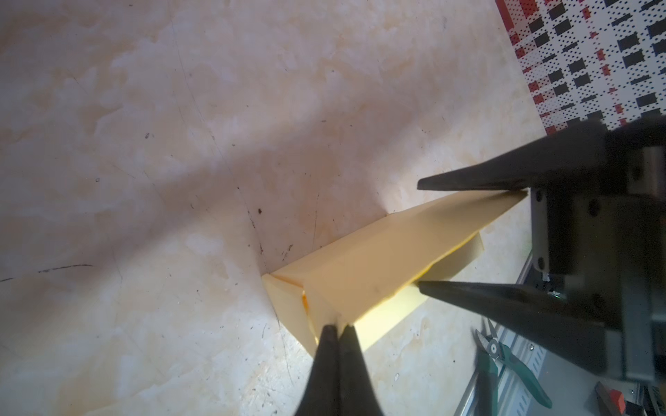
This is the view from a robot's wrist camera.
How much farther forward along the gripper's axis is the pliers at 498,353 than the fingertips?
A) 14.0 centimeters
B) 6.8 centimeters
A
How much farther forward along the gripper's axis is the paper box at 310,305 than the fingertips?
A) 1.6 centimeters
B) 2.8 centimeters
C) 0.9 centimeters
B
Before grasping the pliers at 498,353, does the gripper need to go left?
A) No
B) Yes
A
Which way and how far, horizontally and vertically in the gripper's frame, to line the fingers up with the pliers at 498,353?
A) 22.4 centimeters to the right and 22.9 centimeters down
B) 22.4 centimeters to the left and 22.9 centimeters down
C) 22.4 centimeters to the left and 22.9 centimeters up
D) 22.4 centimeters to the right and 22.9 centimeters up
A
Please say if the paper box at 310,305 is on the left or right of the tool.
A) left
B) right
A
